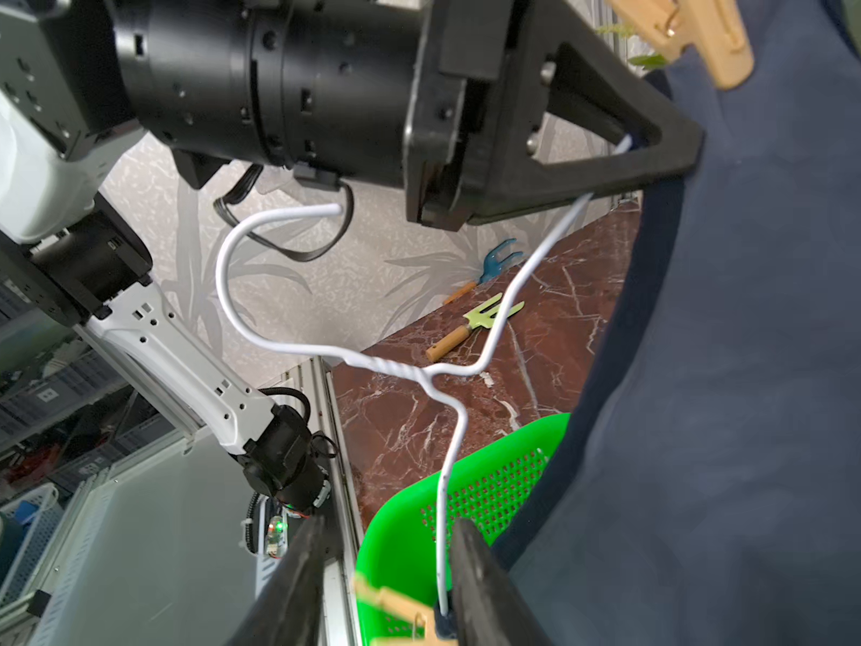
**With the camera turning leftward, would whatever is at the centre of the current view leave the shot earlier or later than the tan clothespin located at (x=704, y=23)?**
later

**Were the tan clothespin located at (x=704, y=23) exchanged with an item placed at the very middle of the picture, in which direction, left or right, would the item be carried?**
right

